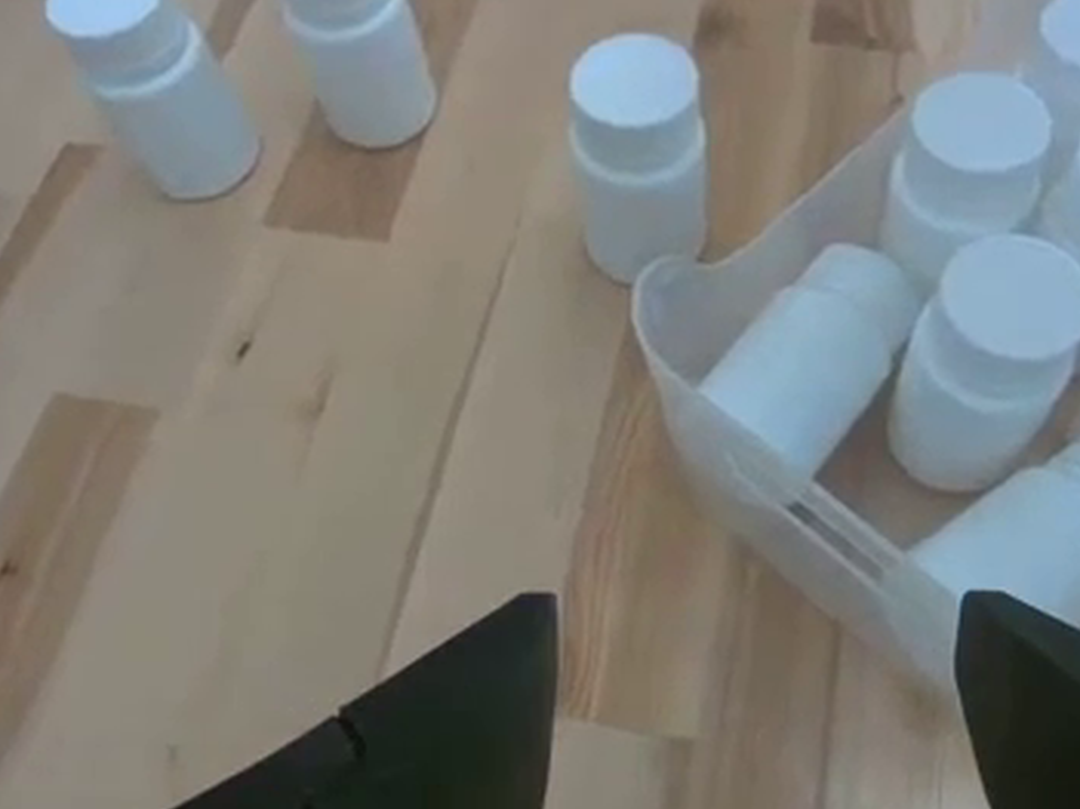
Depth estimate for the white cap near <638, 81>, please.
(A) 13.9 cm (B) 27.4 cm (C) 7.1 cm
B

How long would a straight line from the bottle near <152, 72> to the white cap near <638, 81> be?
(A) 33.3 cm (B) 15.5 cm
B

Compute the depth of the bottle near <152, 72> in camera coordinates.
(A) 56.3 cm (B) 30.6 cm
B

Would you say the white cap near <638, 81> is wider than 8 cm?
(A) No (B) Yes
A

